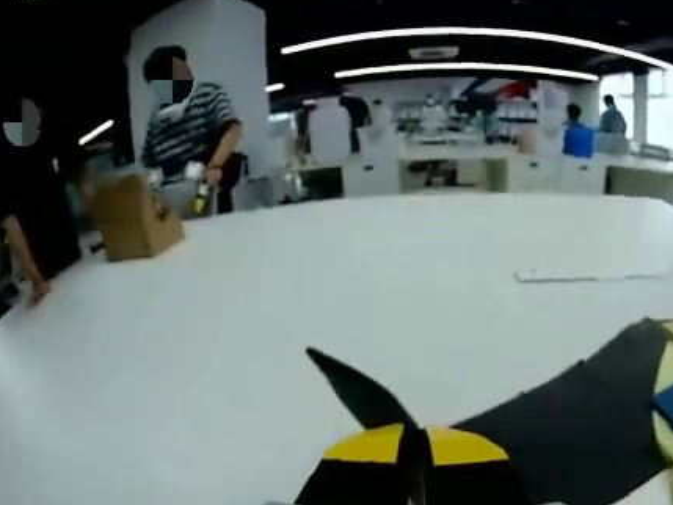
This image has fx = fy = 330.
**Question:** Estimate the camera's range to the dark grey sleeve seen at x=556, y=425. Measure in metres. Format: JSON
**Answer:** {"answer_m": 0.197}

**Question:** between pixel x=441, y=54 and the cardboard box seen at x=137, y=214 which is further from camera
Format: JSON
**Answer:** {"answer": "pixel x=441, y=54"}

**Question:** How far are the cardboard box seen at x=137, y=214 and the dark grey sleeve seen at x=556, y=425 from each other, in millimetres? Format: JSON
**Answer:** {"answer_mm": 1034}

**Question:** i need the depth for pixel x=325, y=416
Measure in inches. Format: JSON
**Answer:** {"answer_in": 10.7}

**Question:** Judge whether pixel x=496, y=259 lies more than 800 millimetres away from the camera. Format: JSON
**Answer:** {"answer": false}

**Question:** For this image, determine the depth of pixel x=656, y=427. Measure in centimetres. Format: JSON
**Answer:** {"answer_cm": 14.5}

